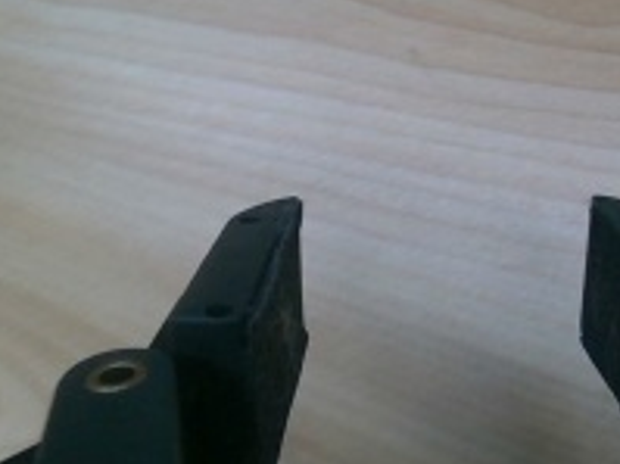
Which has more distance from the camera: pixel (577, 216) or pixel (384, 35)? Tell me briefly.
Farther: pixel (384, 35)
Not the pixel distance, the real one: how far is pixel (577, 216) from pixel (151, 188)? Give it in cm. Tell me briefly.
I'd say 9.2cm.
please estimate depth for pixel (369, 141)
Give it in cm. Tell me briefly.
It's about 15.0cm away.
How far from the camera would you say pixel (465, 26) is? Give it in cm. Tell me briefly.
Roughly 16.0cm from the viewpoint.
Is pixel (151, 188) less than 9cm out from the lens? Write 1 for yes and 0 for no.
0
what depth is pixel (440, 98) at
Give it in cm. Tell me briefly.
About 15.2cm.
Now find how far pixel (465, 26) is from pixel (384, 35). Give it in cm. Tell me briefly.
Approximately 2.0cm.
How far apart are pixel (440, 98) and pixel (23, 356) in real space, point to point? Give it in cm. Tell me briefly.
My estimate is 10.3cm.
